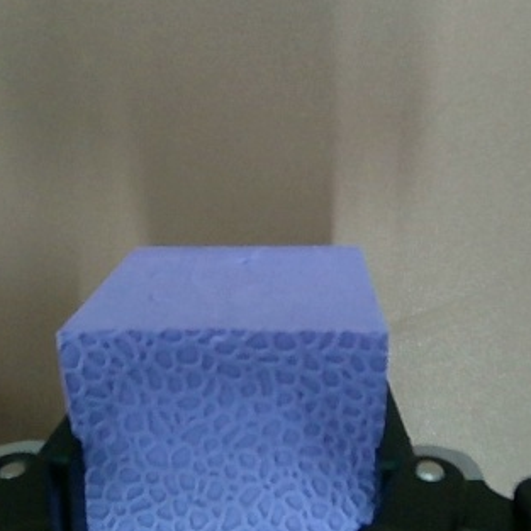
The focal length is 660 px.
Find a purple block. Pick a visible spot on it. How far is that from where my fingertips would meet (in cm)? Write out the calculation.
Where the fingertips would meet: pixel (238, 432), depth ≈ 16.4 cm
Purple block: pixel (224, 370), depth ≈ 12.5 cm
Ahead = object depth − fingertip depth = 12.5 − 16.4 = -3.9 cm
Right of the fingertips ≈ 0.0 cm
Down from the fingertips ≈ -2.7 cm
Distance = √(ahead² + right² + down²) = √((-3.9)² + 0.0² + (-2.7)²) = 4.7 cm
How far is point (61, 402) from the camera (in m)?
0.249
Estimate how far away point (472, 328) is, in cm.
23.1
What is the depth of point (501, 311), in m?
0.229
